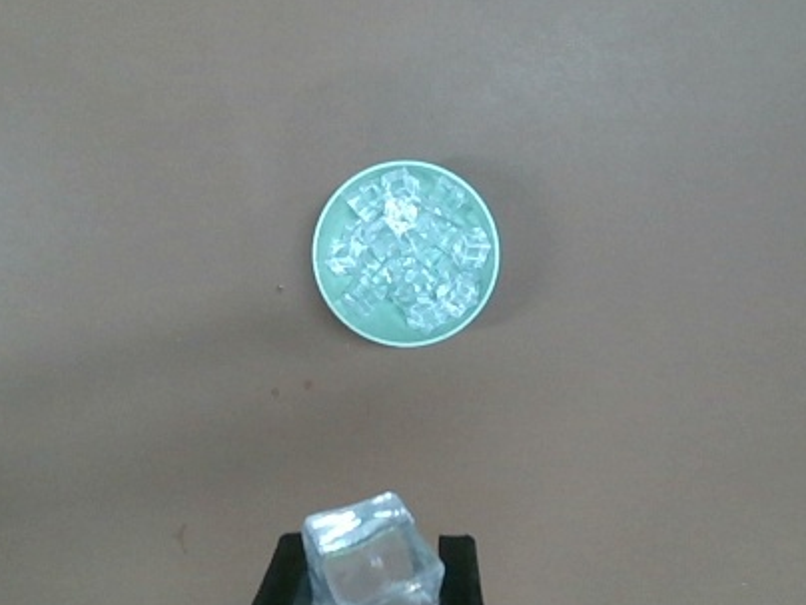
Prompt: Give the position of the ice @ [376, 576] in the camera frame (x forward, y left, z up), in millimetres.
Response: (145, 10, -53)

